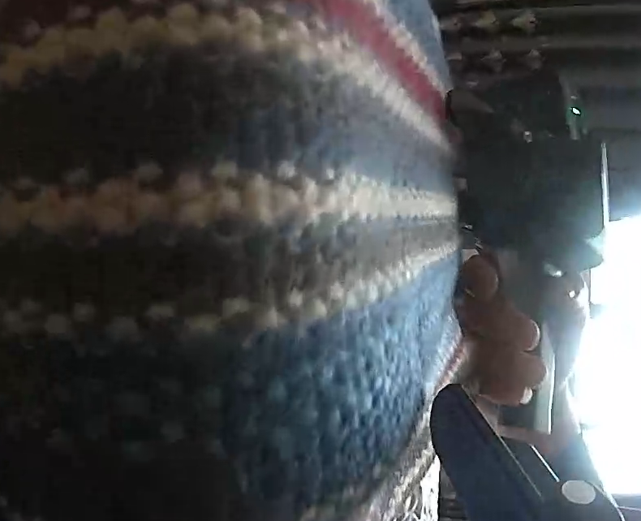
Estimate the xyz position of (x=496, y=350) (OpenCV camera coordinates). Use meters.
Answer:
(0.081, 0.040, 0.215)

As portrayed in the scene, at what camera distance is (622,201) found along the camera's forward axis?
2.051 metres

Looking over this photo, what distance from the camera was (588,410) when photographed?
91.93 inches

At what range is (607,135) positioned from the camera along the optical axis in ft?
6.762

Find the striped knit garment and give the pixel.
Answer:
[222, 221]

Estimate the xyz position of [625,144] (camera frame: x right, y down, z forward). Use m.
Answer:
(1.481, -0.533, 2.028)

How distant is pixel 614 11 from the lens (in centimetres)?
198.1

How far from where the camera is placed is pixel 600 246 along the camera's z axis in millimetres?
201

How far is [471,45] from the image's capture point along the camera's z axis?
2.300 meters

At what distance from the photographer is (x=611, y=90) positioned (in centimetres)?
203.8

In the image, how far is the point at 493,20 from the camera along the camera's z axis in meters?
2.241
